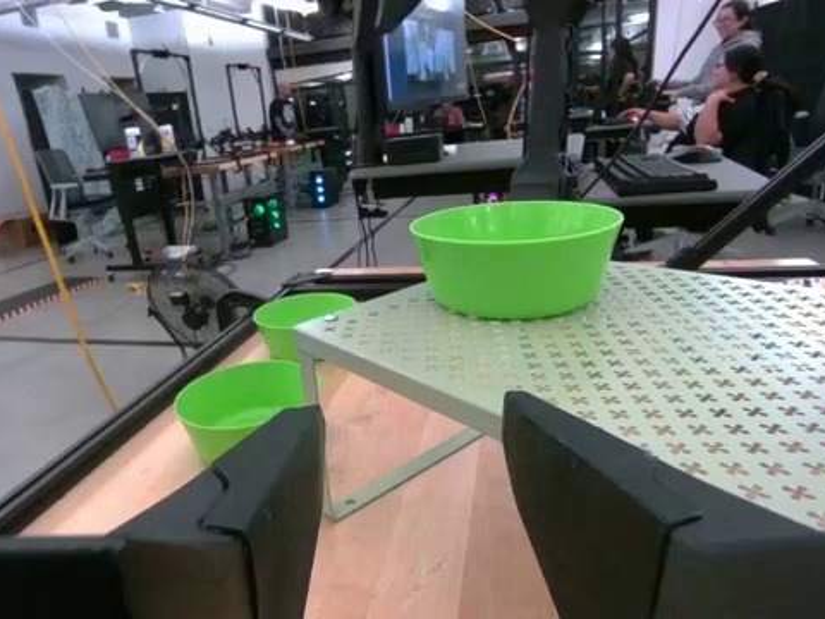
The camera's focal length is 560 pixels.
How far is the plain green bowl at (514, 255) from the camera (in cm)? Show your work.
True size ≈ 10.0 cm
Edge pixels: (421, 259), (609, 259)
Size in the image = 609 - 421 = 188 px
Depth = focal length * true size / size in the image = 560 * 10.0 / 188 = 29.8 cm
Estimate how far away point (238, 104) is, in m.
5.192
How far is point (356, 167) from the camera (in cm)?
115.6
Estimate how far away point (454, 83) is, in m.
1.419
